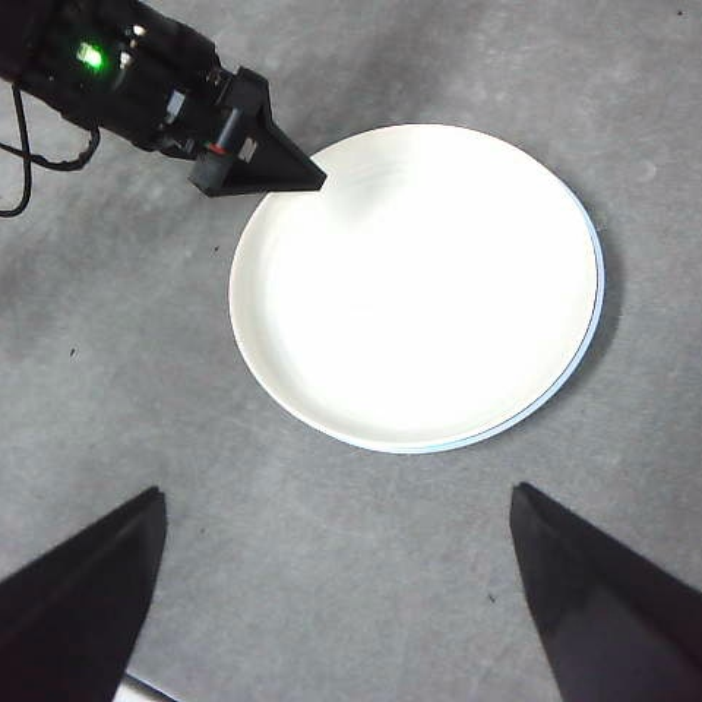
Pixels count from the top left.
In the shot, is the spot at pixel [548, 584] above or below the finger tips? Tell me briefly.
The spot at pixel [548, 584] appears below the finger tips in the shot.
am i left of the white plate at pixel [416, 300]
yes
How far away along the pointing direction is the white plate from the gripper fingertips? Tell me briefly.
I'd say 27.5 cm.
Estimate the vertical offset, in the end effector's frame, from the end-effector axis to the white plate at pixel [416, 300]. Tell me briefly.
It's 4.4 cm down.
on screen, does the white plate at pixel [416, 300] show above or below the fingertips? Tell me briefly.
The white plate at pixel [416, 300] appears above the fingertips in the camera image.
